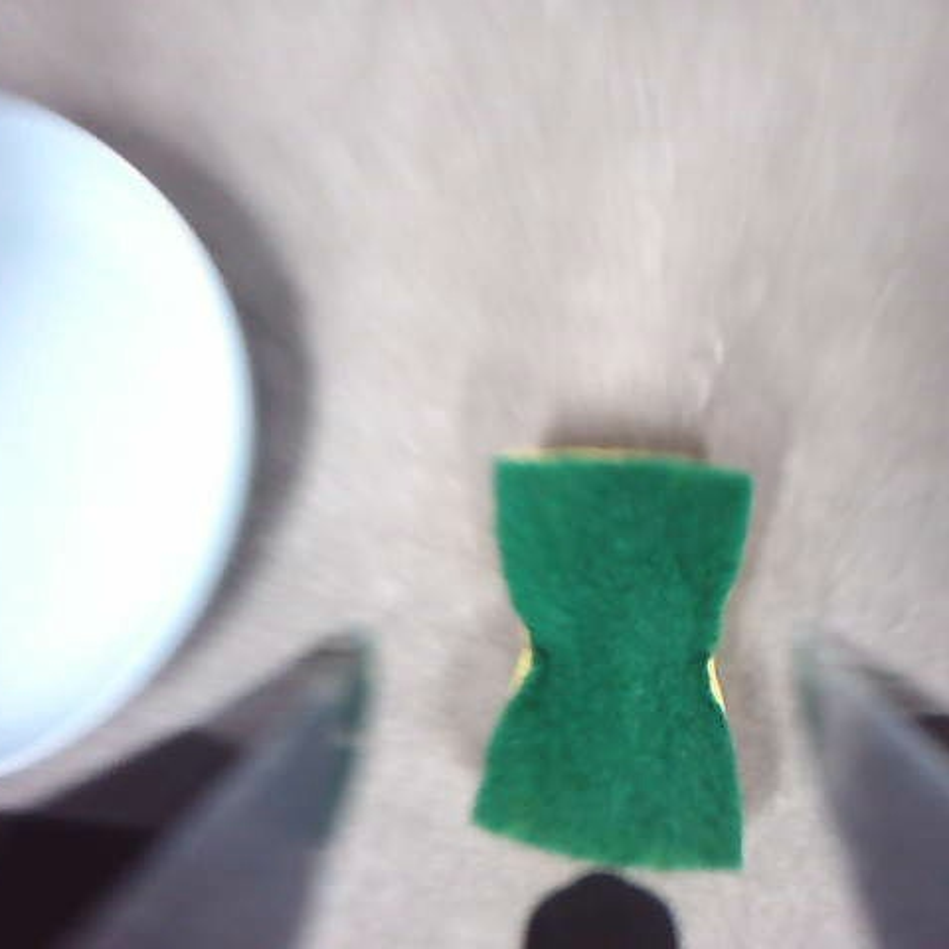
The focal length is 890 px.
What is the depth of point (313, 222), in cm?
27.6
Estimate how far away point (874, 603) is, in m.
0.246
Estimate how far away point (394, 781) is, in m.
0.254
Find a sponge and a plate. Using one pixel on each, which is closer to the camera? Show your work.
Sponge: at (621, 655), depth: about 21.8 cm
Plate: at (58, 437), depth: about 27.2 cm
Compare the depths: 21.8 < 27.2
Closer: sponge
